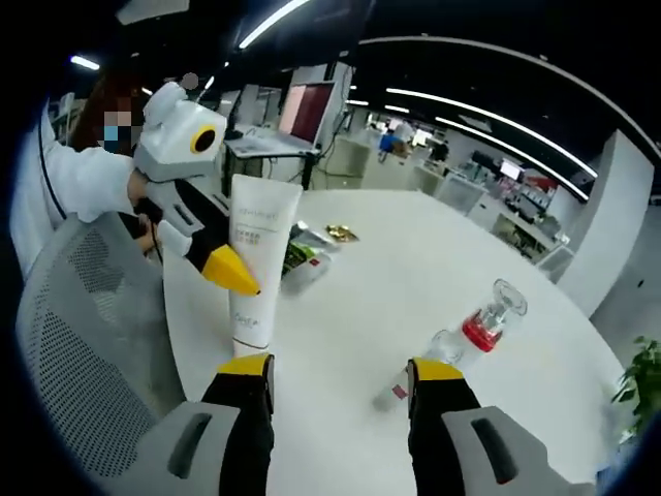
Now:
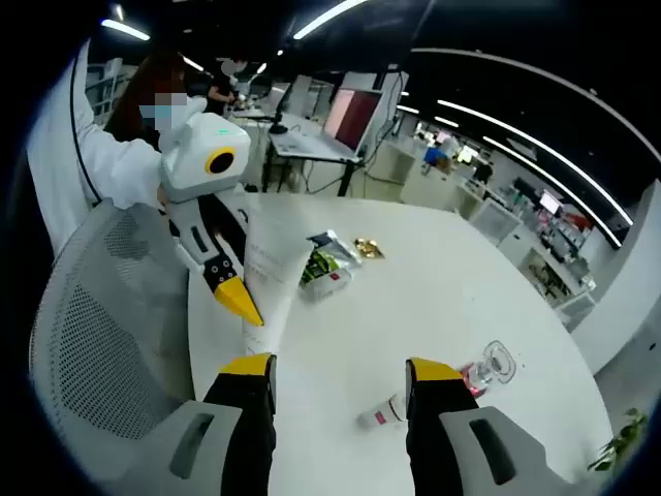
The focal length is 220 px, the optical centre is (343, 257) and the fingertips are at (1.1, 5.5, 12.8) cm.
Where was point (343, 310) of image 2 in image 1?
[328, 296]
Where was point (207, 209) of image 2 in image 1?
[186, 192]
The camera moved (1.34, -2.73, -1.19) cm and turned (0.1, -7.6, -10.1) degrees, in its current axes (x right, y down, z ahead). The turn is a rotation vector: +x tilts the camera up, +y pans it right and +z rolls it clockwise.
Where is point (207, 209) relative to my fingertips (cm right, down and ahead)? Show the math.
In image 1: (186, 192)
Lens distortion: too large to triangulate
Estimated depth ≈ 17.1 cm
Right of the camera ≈ -12.6 cm
Down from the camera ≈ -4.5 cm
From the fingertips = (right, down, depth) - fingertips = (-12.6, -4.5, 17.1) - (1.1, 5.5, 12.8) = (-13.7, -10.0, 4.3) cm
Is that point where the fingertips would close? no
